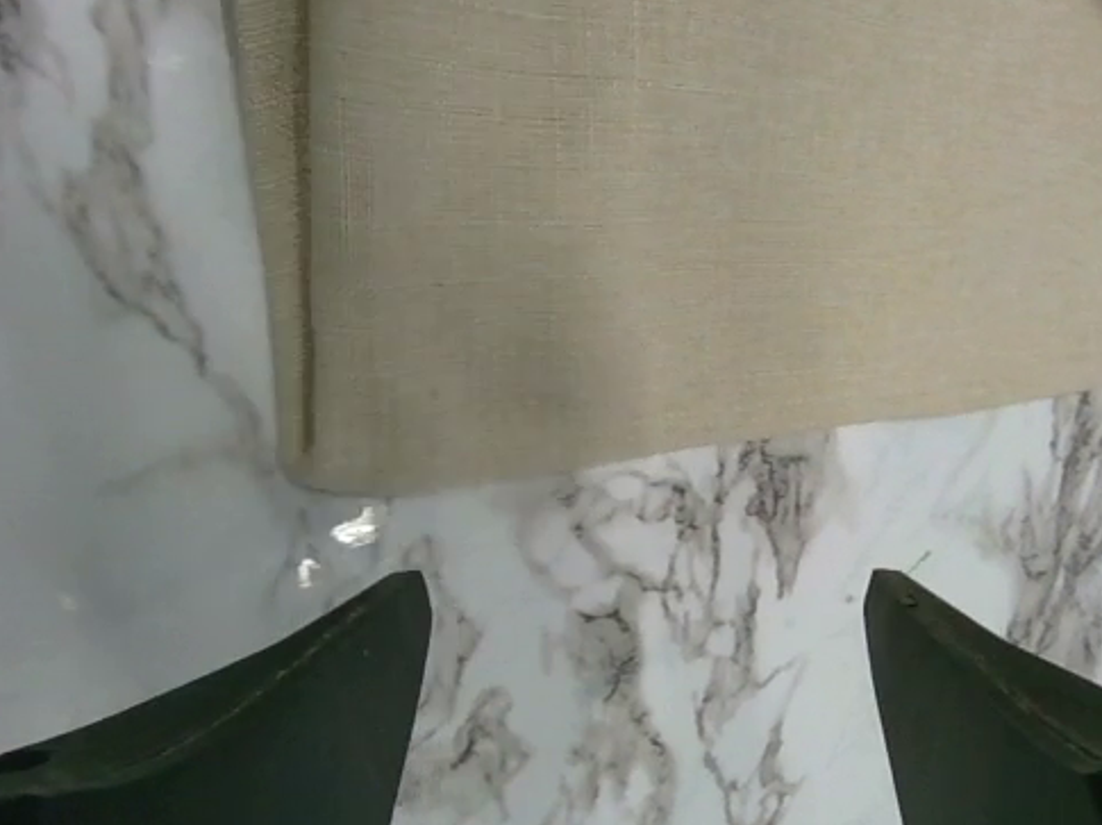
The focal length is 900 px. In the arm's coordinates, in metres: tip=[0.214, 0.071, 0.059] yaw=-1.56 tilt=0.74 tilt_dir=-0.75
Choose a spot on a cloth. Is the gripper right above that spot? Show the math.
Cloth: at (616, 192)
Going straight down, the gripper lands at: (528, 501)
Offset right in the picture: about 0.023 m
Offset up in the picture: about 0.062 m
Picture right, in the arm's axes = (cos(yaw), sin(yaw)) = (cos(-1.56), sin(-1.56)) = (0.011, -1.000)
Picture up, in the arm's axes = (-sin(yaw), cos(yaw)) = (1.000, 0.011)
Move = offset right * picture right + offset up * picture up = 0.023 * (0.011, -1.000) + 0.062 * (1.000, 0.011) = (0.062, -0.022) m
Goal = tip + move = (0.214, 0.071) + (0.062, -0.022) = (0.276, 0.049) m
Distance to move = sqrt(0.062^2 + (-0.022)^2) = 0.066 m
Lined up (within 0.02 m)? 0.066 >= 0.02, so no
